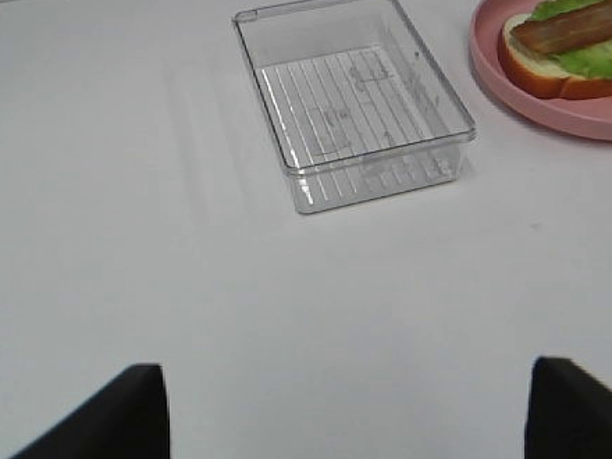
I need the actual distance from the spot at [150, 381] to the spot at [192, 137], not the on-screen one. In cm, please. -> 43.5 cm
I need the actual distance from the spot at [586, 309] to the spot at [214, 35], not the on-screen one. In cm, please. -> 39.2 cm
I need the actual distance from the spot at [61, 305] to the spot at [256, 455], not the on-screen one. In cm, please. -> 16.0 cm
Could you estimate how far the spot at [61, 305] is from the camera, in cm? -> 43.5 cm
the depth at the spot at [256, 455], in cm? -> 36.5 cm
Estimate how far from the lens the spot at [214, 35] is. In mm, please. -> 616 mm
